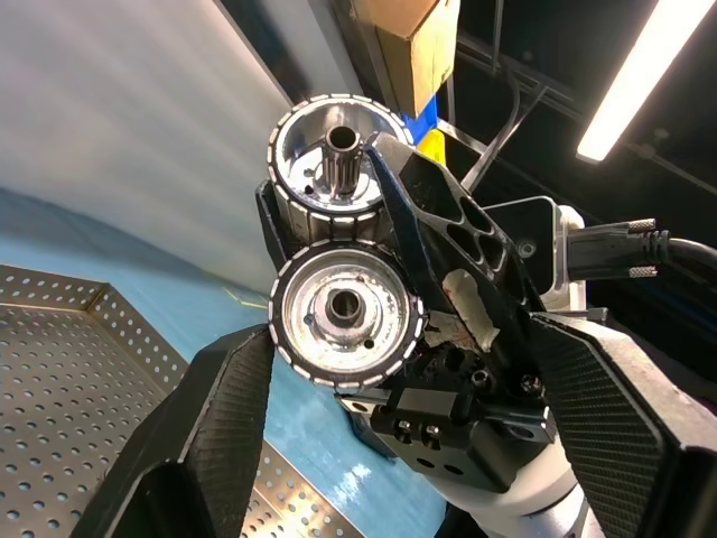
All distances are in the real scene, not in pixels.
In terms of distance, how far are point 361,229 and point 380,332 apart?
0.02 meters

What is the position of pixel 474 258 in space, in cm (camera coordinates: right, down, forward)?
(2.7, -0.3, 9.6)

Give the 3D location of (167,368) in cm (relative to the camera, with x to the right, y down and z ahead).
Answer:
(-18.3, 9.3, 43.0)

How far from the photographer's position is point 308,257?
0.10 m

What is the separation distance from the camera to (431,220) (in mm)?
89

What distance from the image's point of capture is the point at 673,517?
0.06m

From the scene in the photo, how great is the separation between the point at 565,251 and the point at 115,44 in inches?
25.58

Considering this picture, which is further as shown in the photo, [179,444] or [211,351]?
[211,351]

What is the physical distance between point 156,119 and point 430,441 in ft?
2.34

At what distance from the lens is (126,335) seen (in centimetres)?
44.1

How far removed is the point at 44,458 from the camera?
279 mm

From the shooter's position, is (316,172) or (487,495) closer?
(316,172)

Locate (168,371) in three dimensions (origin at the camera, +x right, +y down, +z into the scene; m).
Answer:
(-0.181, 0.096, 0.430)

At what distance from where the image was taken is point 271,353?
0.11m

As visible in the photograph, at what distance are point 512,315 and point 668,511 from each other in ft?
0.16

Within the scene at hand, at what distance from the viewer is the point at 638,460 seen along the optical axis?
0.07 metres

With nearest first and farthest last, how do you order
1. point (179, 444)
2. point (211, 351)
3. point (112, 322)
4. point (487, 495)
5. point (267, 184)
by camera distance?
point (179, 444), point (211, 351), point (267, 184), point (487, 495), point (112, 322)

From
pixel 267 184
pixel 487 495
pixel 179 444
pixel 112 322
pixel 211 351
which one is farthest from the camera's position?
pixel 112 322

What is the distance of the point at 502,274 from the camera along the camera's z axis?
10.1 centimetres

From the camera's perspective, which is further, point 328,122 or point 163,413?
point 328,122

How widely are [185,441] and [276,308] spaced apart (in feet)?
0.14

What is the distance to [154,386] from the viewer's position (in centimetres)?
42.4
